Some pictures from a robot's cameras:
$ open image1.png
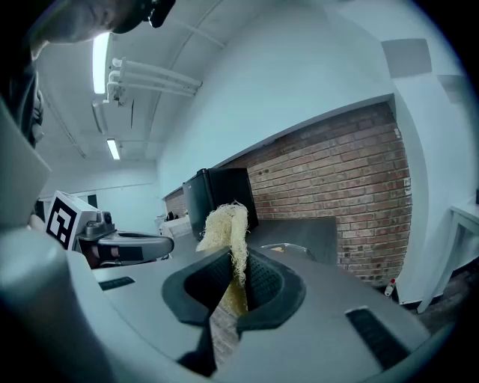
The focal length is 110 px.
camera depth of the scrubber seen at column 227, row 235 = 115 mm.
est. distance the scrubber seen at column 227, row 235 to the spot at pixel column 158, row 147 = 4313 mm.
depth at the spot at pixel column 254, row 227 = 824 mm.
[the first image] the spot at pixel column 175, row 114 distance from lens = 2125 mm.
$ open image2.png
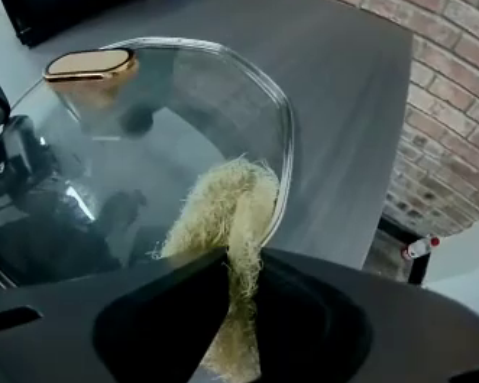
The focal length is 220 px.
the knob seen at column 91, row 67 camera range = 109 mm.
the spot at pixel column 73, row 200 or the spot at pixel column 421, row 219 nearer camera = The spot at pixel column 73, row 200.
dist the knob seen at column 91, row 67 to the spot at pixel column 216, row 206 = 119 mm.
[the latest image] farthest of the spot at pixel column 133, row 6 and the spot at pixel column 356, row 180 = The spot at pixel column 133, row 6.
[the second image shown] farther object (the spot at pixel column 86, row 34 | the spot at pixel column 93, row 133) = The spot at pixel column 86, row 34.
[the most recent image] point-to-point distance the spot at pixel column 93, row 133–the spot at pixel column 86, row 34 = 262 mm.
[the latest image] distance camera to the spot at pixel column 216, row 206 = 126 mm.
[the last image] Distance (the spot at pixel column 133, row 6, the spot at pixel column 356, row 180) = 498 mm.
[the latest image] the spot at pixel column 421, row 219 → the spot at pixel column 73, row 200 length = 1041 mm.
